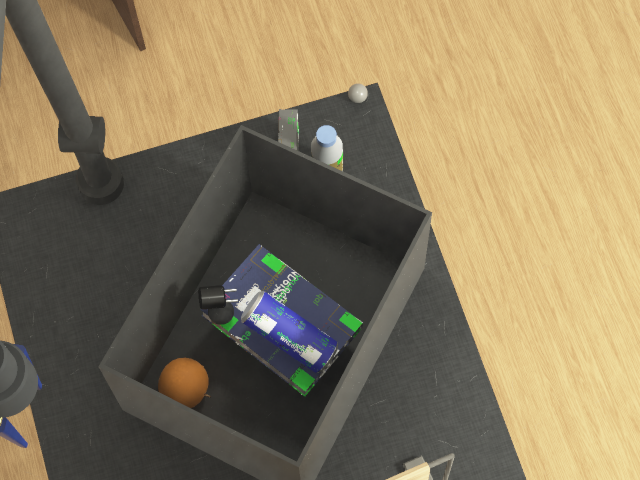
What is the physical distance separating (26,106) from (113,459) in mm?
1332

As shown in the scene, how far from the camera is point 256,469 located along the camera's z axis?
6.542 ft

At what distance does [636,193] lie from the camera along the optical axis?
3087mm

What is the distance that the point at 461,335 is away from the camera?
2.129 metres

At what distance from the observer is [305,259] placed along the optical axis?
217.6 centimetres

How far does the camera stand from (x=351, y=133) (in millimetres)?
2258

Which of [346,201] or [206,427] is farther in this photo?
[346,201]

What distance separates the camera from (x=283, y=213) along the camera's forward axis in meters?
2.205

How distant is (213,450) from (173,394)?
0.098 metres

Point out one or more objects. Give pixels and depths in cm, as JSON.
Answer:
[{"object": "can", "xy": [289, 332], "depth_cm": 195.2}, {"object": "charger", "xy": [214, 297], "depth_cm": 198.0}]

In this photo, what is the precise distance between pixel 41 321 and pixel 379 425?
0.533m

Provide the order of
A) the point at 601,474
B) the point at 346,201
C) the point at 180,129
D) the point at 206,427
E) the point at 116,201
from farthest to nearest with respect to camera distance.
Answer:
the point at 180,129 > the point at 601,474 > the point at 116,201 > the point at 346,201 > the point at 206,427

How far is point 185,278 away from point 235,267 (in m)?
0.116

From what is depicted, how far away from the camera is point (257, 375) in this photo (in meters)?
2.108

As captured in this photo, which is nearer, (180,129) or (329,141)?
(329,141)

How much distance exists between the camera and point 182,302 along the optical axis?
2122 mm

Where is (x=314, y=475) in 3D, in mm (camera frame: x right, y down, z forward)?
(-8, 334, 2023)

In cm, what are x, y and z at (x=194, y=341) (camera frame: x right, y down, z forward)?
(-18.8, 15.2, 213.0)
